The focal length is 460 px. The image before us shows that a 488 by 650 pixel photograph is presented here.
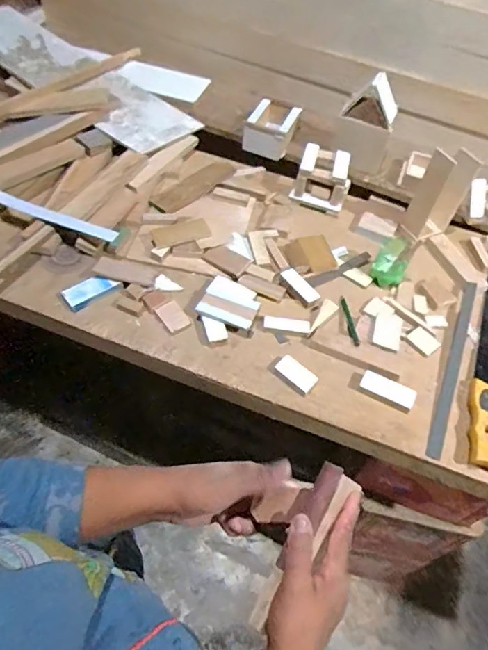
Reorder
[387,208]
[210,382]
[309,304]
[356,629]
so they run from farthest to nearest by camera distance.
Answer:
[356,629]
[387,208]
[309,304]
[210,382]

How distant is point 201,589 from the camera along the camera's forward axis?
48.59 inches

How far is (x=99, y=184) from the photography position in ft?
2.844

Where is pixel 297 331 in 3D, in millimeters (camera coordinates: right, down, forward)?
(87, 10, 761)

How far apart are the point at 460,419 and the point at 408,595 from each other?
0.861m

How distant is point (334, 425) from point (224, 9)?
3.292ft

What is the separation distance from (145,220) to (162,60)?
0.558 m

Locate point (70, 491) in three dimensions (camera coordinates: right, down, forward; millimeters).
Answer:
(-154, 148, 410)

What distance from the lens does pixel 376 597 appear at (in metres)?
1.297

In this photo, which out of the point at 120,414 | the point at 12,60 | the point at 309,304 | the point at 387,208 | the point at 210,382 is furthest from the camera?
the point at 120,414

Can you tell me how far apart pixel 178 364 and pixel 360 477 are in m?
0.405

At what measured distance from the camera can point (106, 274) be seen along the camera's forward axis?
0.787m

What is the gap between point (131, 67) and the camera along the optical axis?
114.7 cm

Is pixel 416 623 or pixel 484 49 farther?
pixel 416 623

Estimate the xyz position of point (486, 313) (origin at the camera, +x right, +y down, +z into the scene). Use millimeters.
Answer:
(444, -21, 844)

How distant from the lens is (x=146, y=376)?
1613mm

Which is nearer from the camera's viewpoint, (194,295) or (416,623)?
(194,295)

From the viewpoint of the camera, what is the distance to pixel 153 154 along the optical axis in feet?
3.163

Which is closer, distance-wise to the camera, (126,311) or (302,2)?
(126,311)

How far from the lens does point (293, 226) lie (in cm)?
90.6

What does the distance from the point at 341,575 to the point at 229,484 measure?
132 mm

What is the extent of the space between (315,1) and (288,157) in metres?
0.339

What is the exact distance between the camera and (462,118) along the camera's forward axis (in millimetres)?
1015
